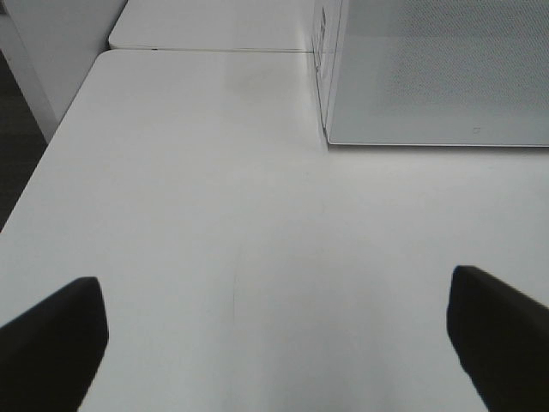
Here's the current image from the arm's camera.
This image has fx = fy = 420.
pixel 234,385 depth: 348 millimeters.
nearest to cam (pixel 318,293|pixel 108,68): Pixel 318,293.
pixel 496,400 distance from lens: 100 millimeters.
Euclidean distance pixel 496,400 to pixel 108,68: 692 millimeters.
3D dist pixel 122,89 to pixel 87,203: 223 millimeters.
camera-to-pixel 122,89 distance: 632 millimeters.
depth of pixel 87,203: 480 millimeters.
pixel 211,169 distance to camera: 521 millimeters.
